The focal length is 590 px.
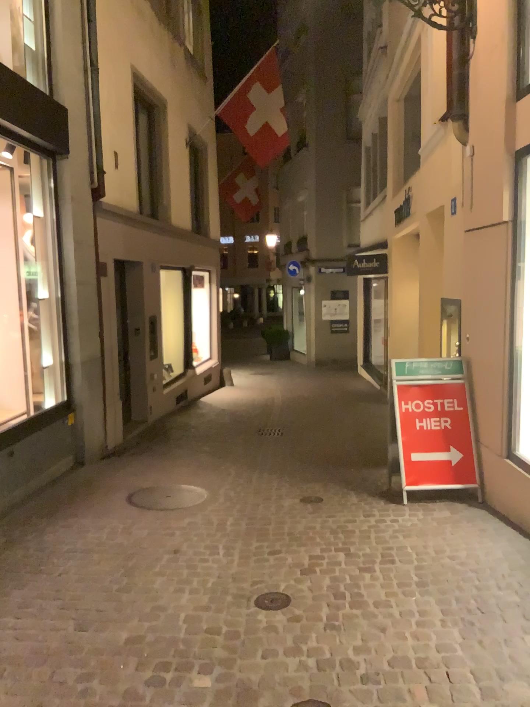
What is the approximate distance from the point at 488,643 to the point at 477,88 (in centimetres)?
363

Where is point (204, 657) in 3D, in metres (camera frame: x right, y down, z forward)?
(-0.28, 1.45, 2.75)

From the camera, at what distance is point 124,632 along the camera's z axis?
2.95m

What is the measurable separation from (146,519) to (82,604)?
51.4 inches

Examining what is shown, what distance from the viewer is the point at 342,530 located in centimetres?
421

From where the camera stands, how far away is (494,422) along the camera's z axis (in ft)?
14.8

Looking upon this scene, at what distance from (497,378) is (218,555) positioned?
2.43 metres

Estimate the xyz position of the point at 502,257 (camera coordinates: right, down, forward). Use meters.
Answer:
(1.74, -0.65, 4.32)

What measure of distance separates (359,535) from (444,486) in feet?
3.66

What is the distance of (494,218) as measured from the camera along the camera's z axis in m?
4.32

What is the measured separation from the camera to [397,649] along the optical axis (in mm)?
2734

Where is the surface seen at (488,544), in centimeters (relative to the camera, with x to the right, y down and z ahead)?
(145, 128, 382)

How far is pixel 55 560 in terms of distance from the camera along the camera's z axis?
3.78 metres

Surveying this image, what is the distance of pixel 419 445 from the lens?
4.86 metres

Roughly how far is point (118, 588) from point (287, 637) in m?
1.09

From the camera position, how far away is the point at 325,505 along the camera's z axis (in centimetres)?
475

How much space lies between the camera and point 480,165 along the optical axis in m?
4.37
